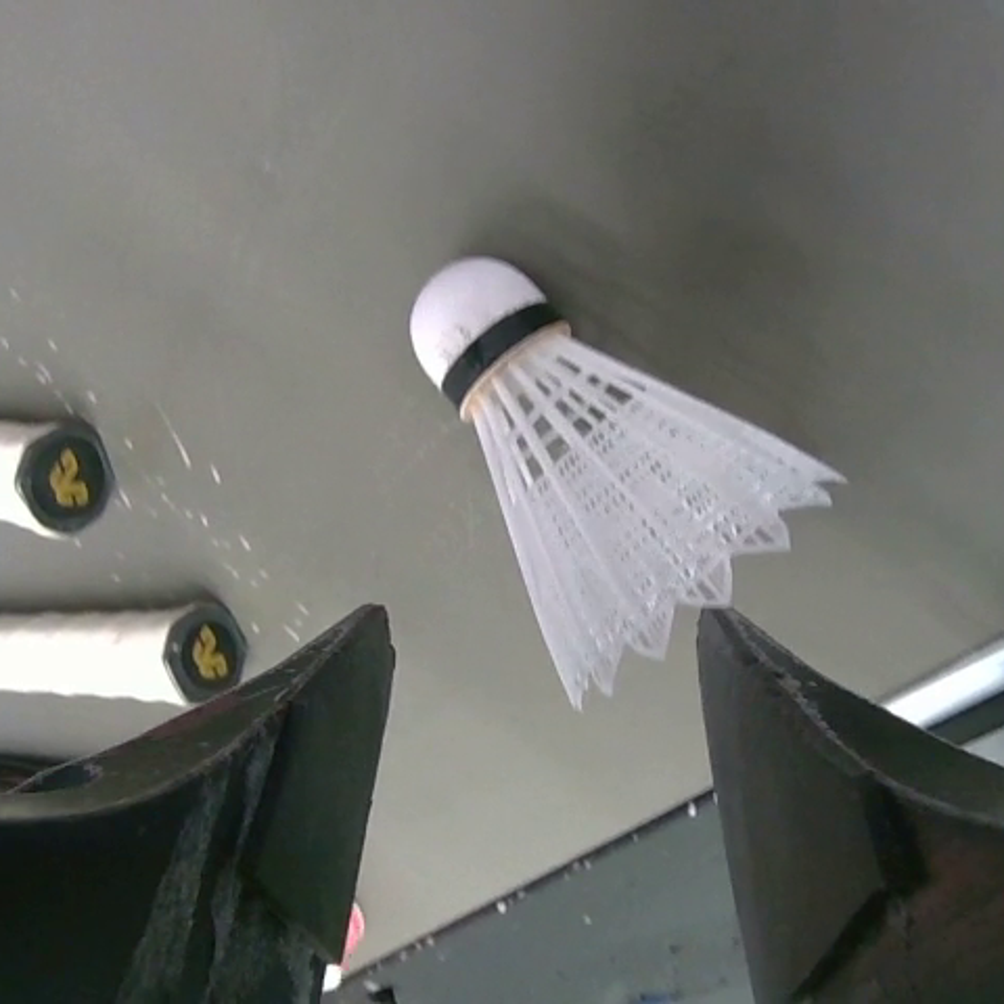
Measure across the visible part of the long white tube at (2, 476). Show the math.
Real size ≈ 2.7 cm
Endpoints: (0, 520), (6, 422)
Size in pixels = √((6 − 0)² + (520 − 422)²) = 98 px
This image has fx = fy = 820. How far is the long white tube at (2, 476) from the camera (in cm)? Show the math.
Distance from the camera = focal length × real size / size in pixels = 820 × 2.7 / 98 = 22.6 cm
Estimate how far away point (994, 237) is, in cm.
13.2
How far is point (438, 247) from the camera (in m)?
0.164
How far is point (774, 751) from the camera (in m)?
0.097
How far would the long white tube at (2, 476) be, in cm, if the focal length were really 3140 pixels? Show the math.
Distance from the camera = focal length × real size / size in pixels = 3140 × 2.7 / 98 = 86.5 cm
